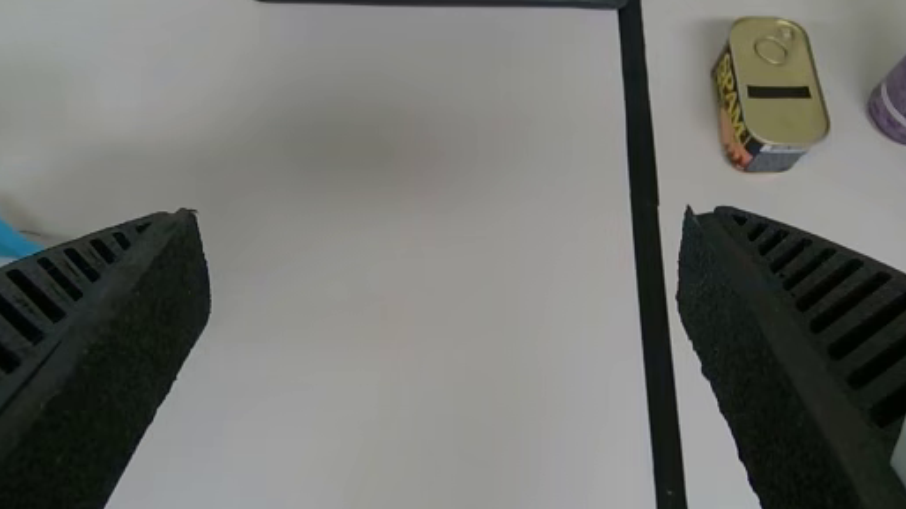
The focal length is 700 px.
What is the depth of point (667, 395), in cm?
41.7
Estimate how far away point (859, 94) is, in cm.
51.0
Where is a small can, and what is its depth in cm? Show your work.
Position in the image: (767, 87)
Opposite edges: (747, 17), (785, 169)
Size in pixels = sqrt((785 - 747)**2 + (169 - 17)**2) = 157 px
Actual size ~ 11.0 cm
Depth = focal length * actual size / size in pixels = 700 * 11.0 / 157 = 49.0 cm
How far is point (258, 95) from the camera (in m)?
0.502
